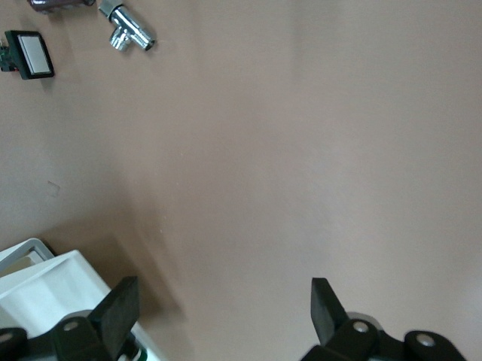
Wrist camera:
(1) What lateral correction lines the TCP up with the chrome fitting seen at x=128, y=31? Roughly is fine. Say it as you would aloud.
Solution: eleven centimetres to the left
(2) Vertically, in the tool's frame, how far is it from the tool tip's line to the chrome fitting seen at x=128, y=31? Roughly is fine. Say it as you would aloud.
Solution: twenty centimetres up
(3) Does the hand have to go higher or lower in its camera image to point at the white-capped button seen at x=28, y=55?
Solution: up
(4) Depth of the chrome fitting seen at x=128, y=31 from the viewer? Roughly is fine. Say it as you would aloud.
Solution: twenty-nine centimetres
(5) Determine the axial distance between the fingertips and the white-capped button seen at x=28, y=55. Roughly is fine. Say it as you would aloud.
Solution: eighteen centimetres
